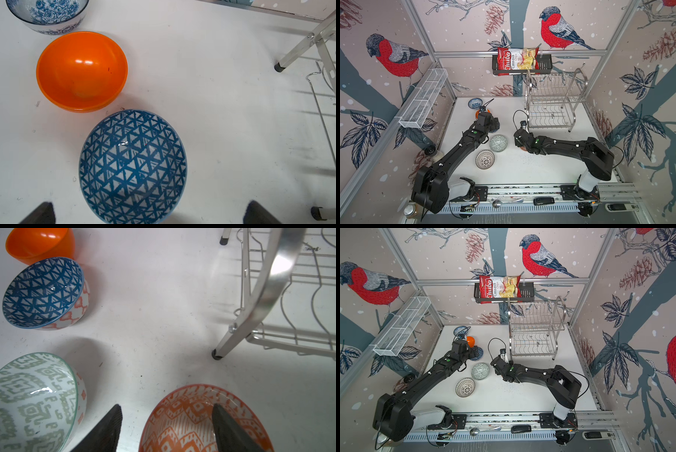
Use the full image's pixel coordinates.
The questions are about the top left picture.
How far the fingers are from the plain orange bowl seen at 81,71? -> Approx. 236 mm.
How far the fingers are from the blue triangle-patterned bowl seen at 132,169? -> Approx. 164 mm.
